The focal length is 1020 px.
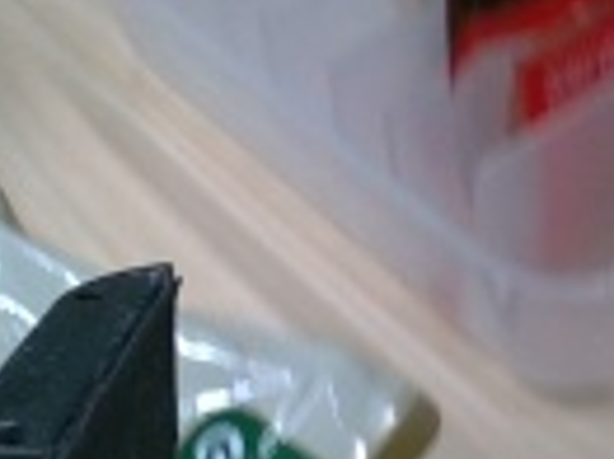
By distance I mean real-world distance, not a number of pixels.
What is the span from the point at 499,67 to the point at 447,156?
2.8 centimetres

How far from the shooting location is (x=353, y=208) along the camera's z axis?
0.260 metres

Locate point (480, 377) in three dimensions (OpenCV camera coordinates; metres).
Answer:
(0.042, 0.036, 0.246)

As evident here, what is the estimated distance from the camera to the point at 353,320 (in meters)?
0.264

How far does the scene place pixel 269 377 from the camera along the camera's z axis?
0.243 m

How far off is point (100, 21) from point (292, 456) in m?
0.208

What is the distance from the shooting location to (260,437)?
0.233 metres

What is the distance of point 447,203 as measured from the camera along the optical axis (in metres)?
0.222

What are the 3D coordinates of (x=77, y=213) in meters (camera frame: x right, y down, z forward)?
(-0.068, -0.005, 0.309)

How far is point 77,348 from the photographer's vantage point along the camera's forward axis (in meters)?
0.082

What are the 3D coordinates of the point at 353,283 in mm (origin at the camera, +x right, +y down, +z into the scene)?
(13, 15, 273)

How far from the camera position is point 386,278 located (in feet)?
0.894

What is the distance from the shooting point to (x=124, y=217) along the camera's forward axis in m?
0.305

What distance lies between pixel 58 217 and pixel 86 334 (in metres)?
0.232

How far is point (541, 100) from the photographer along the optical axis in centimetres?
21.2

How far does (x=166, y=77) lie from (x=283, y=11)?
1.95 inches

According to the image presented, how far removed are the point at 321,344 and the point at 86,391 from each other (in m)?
0.176
